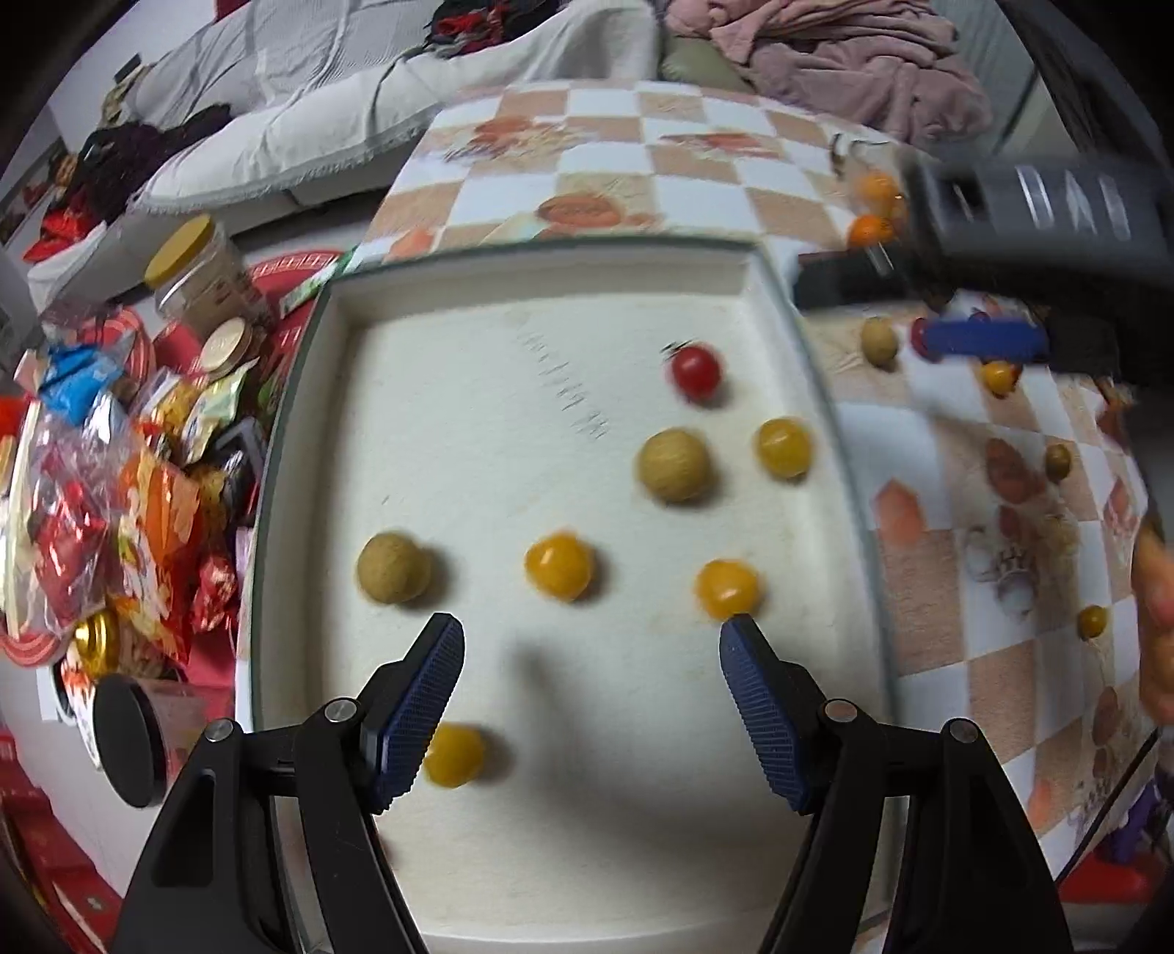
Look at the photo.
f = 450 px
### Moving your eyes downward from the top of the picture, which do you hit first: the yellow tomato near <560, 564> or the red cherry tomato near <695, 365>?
The red cherry tomato.

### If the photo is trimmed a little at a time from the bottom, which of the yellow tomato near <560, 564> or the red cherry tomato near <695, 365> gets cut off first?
The yellow tomato.

